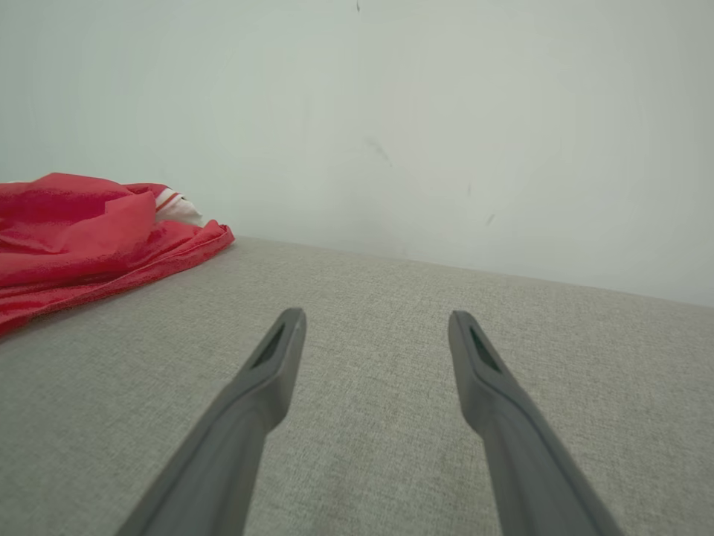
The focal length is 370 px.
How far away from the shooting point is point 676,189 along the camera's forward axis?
1.224ft

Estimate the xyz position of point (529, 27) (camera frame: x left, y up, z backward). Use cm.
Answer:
(-17.8, 25.0, -36.4)

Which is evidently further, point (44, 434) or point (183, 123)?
point (183, 123)

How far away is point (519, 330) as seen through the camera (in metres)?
0.24

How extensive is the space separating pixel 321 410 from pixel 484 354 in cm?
12.0

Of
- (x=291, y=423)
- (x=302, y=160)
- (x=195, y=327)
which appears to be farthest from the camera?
(x=302, y=160)

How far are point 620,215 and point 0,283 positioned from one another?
577mm

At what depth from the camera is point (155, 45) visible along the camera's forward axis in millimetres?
560

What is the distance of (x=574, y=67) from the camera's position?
1.194 ft

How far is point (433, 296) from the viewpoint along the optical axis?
0.28m

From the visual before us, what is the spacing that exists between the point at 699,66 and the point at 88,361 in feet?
1.85

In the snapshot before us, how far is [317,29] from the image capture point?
0.45 m

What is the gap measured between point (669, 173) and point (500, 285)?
0.835 feet

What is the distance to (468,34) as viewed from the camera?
0.39 m

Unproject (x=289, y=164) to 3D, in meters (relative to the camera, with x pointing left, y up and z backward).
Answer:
(0.100, 0.153, -0.553)

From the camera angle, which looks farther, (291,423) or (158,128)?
(158,128)

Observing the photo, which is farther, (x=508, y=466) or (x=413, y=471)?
(x=413, y=471)

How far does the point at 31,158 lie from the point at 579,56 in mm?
1043

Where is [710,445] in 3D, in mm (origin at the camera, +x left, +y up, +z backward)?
(-164, -83, -155)

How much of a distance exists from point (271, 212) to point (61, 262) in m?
0.35

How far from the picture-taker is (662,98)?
1.130ft

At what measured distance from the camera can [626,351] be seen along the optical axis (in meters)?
0.21

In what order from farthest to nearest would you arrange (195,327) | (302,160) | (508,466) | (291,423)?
1. (302,160)
2. (195,327)
3. (291,423)
4. (508,466)
